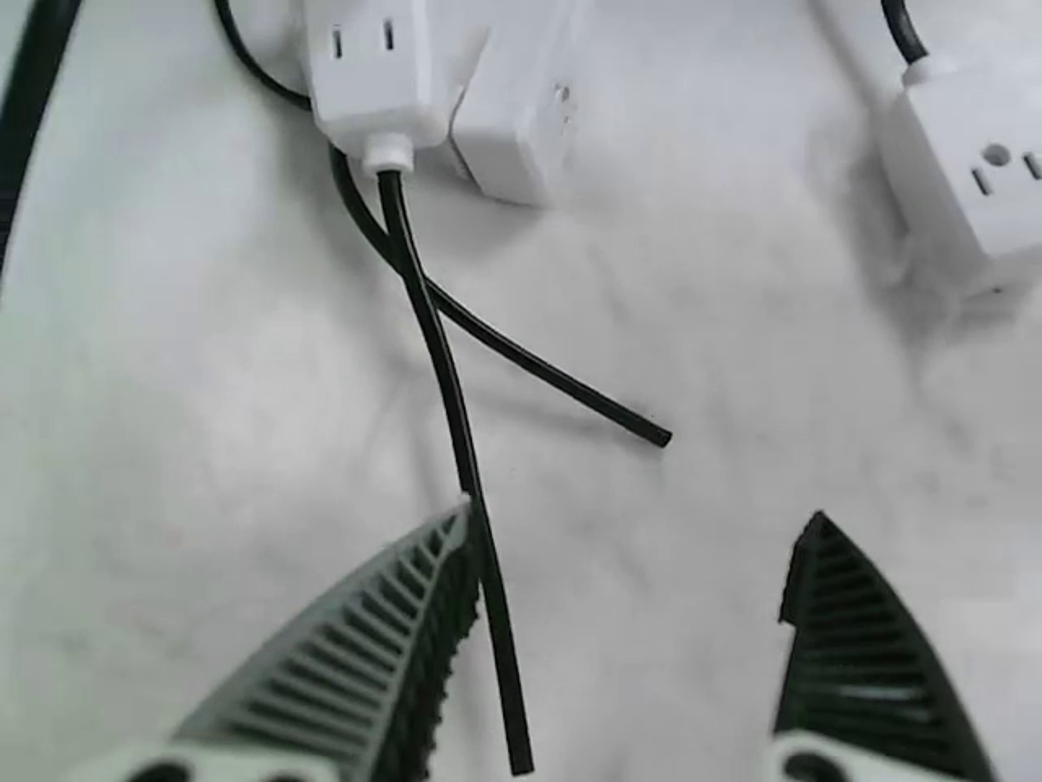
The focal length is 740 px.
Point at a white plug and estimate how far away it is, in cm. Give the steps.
Location: (961, 137)
Endpoints: (960, 70), (960, 300)
Apparent size = 300 − 70 = 230 px
Physical size ≈ 4.8 cm
Distance = focal length × physical size ÷ apparent size = 740 × 4.8 ÷ 230 = 15.4 cm
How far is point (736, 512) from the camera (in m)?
0.168
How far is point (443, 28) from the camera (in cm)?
16.9
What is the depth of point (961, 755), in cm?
7.6
